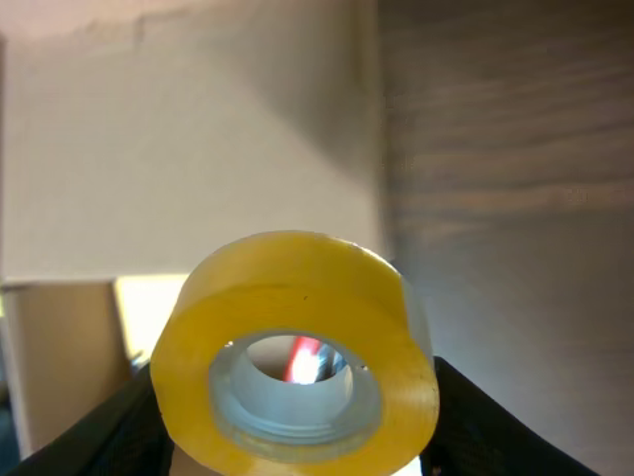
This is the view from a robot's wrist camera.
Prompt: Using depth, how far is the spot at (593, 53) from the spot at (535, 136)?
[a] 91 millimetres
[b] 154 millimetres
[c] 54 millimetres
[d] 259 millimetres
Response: [c]

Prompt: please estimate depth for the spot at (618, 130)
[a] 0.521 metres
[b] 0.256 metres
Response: [b]

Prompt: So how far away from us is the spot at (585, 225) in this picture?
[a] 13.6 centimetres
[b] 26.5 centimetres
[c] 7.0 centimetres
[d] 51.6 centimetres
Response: [b]

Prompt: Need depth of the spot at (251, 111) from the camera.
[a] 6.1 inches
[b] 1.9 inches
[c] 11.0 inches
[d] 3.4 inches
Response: [c]

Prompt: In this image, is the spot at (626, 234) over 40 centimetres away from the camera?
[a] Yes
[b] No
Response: [b]

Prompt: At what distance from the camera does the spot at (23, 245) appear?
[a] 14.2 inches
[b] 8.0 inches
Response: [b]

